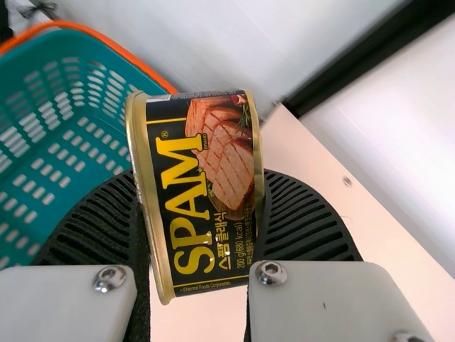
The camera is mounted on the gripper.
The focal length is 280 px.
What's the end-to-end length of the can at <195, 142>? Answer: About 8.0 cm
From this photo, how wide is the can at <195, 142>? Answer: About 4.8 cm
